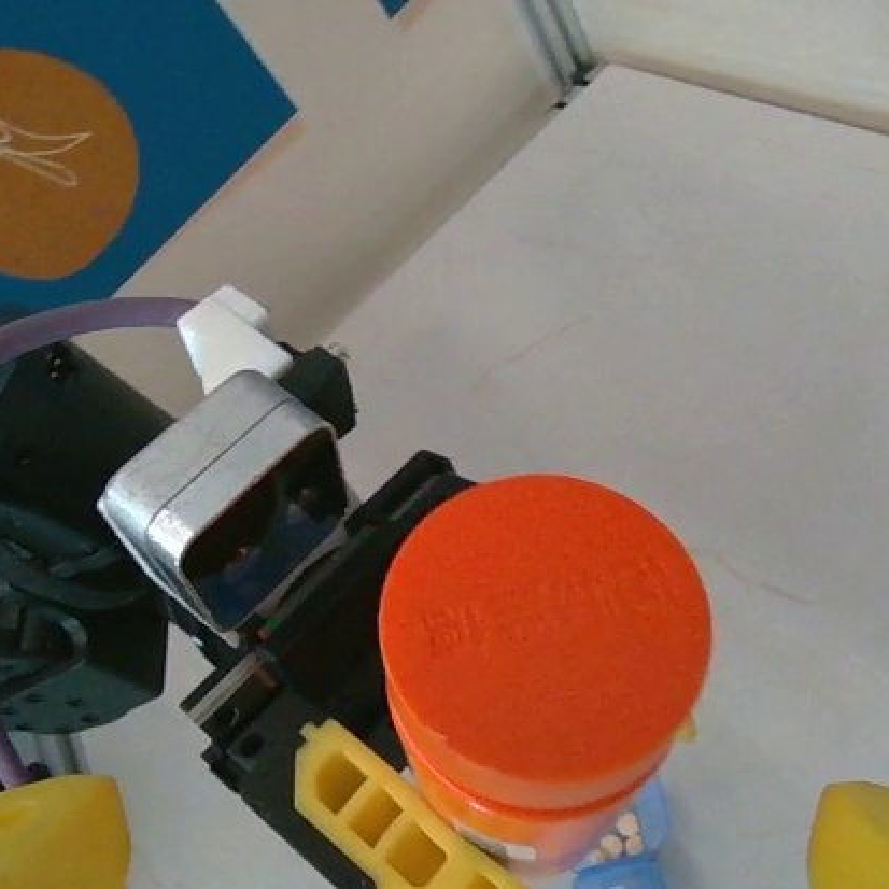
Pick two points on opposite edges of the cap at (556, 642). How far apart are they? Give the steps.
Actual size: about 4.7 cm
Opposite edges: (379, 642), (709, 642)
Size in the image = 709 - 379 = 330 px
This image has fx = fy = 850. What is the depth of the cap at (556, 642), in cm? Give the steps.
Depth = focal length * actual size / size in the image = 850 * 4.7 / 330 = 12.1 cm
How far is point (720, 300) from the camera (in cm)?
55.1
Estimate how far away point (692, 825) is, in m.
0.399
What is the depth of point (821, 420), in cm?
47.2
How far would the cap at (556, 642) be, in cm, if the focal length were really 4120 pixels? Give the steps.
Depth = focal length * actual size / size in the image = 4120 * 4.7 / 330 = 58.7 cm
